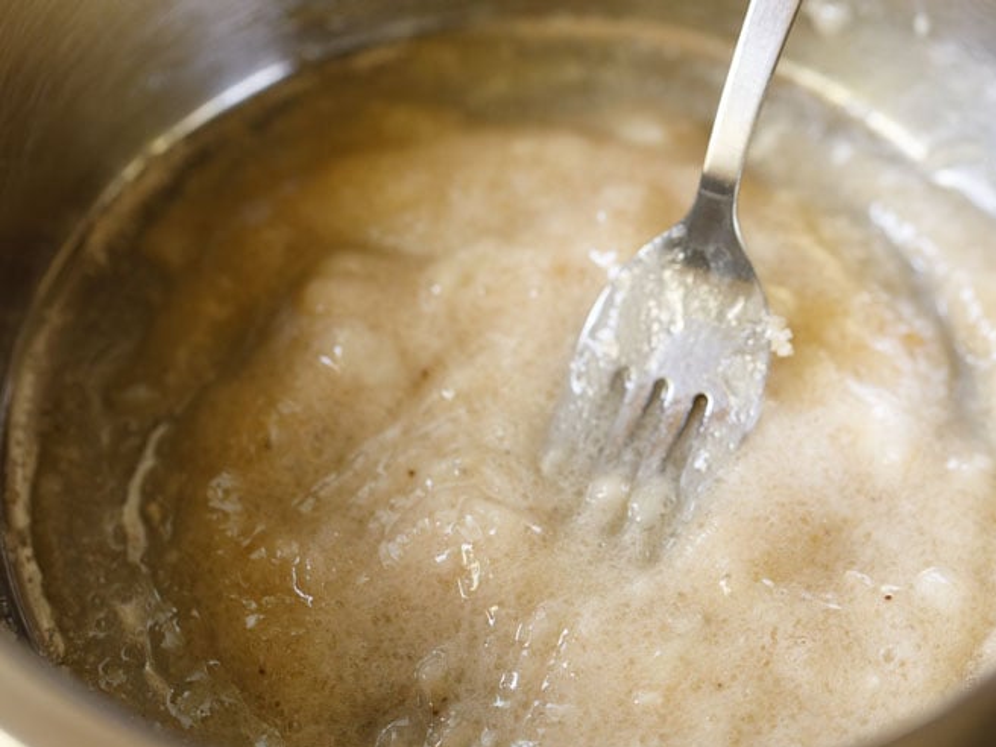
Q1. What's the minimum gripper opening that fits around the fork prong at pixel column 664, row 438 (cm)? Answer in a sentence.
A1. A gripper closing on the fork prong at pixel column 664, row 438 needs an opening of about 0.4 centimeters.

